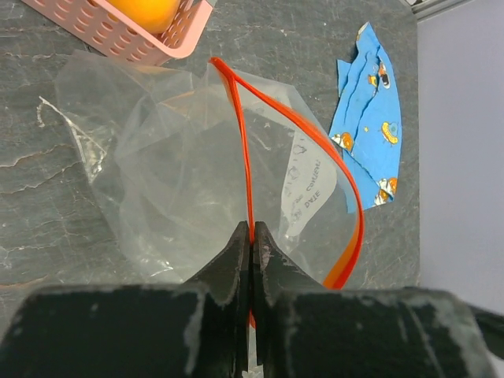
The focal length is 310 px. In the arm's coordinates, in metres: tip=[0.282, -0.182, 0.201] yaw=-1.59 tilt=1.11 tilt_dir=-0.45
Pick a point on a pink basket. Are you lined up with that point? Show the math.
Pink basket: pixel (91, 20)
Going straight down, the gripper lands at: (126, 220)
Error right in the image ≈ -0.046 m
Error up in the image ≈ 0.155 m
Image right, in the arm's axes = (cos(yaw), sin(yaw)) = (cos(-1.59), sin(-1.59)) = (-0.019, -1.000)
Image up, in the arm's axes = (-sin(yaw), cos(yaw)) = (1.000, -0.019)
Move = error right · image right + error up · image up = -0.046 · (-0.019, -1.000) + 0.155 · (1.000, -0.019) = (0.156, 0.043) m
New position = tip + move = (0.282, -0.182) + (0.156, 0.043) = (0.438, -0.139) m
Length of the move = √(0.156² + 0.043²) = 0.162 m
Lined up (within 0.02 m)? 0.162 ≥ 0.02, so no
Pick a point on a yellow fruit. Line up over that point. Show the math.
Yellow fruit: pixel (153, 15)
Going straight down, the gripper lands at: (126, 220)
Error right in the image ≈ -0.003 m
Error up in the image ≈ 0.170 m
Image right, in the arm's axes = (cos(yaw), sin(yaw)) = (cos(-1.59), sin(-1.59)) = (-0.019, -1.000)
Image up, in the arm's axes = (-sin(yaw), cos(yaw)) = (1.000, -0.019)
Move = error right · image right + error up · image up = -0.003 · (-0.019, -1.000) + 0.170 · (1.000, -0.019) = (0.170, 0.000) m
New position = tip + move = (0.282, -0.182) + (0.170, 0.000) = (0.452, -0.182) m
Length of the move = √(0.170² + 0.000²) = 0.170 m
Lined up to begin with (within 0.02 m)? 0.170 ≥ 0.02, so no
